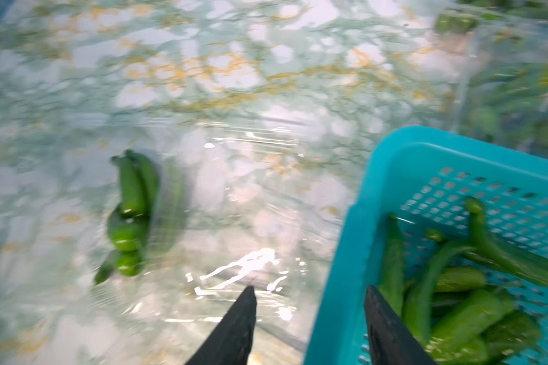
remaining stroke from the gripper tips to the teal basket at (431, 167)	0.07 meters
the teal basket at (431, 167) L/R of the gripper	right
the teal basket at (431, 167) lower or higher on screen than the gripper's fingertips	higher
